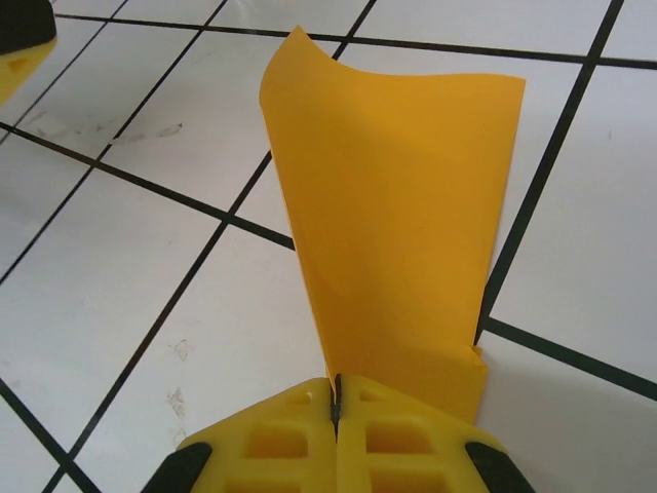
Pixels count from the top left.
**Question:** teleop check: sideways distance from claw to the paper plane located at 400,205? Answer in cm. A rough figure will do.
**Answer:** 2 centimeters right.

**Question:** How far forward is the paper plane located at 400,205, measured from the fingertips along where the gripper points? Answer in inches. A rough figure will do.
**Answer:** Approximately 2 inches.

